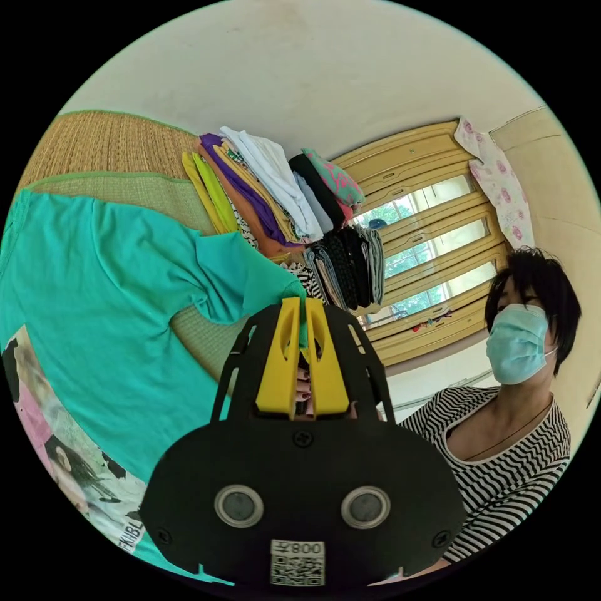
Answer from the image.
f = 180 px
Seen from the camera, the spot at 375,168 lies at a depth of 1077mm.
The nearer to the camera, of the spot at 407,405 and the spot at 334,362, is the spot at 334,362.
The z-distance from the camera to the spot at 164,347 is 214mm.
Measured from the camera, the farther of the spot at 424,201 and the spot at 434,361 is the spot at 434,361.
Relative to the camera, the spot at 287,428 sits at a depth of 50mm.
